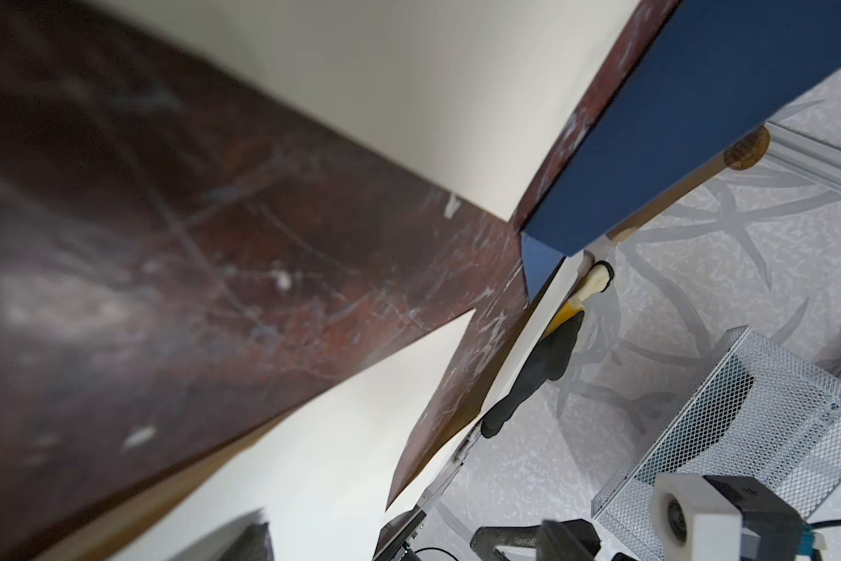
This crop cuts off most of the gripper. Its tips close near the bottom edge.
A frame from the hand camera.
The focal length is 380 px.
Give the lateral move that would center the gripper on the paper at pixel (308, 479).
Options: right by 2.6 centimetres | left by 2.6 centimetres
left by 2.6 centimetres

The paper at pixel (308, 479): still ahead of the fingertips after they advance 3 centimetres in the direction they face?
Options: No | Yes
No

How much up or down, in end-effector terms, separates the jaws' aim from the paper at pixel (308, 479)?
up by 0.5 centimetres

